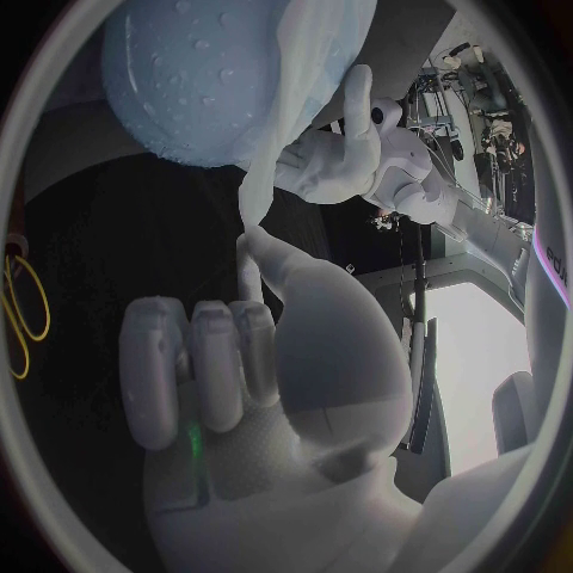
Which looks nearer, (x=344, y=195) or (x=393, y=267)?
(x=344, y=195)

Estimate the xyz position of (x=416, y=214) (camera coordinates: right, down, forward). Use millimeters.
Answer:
(231, -100, 211)

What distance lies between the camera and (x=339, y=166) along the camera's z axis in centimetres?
17.3

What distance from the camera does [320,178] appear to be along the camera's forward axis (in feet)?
0.60

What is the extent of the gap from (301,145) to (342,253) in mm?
2693

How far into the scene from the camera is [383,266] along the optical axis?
2.37 m

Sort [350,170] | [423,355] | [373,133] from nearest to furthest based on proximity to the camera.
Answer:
1. [373,133]
2. [350,170]
3. [423,355]

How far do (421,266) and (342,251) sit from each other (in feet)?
7.34

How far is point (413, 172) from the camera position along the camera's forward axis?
0.517 feet

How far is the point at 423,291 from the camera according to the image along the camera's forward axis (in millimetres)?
476

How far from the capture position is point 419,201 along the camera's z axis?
18.2 cm

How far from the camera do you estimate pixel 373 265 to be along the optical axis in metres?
2.46

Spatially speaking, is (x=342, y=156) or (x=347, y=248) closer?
(x=342, y=156)

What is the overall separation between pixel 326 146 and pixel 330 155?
0.01 metres

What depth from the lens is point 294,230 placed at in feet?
5.12

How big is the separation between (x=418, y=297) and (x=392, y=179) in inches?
19.26

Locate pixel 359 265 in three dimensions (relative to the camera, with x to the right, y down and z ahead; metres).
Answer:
(1.343, -0.285, 2.586)
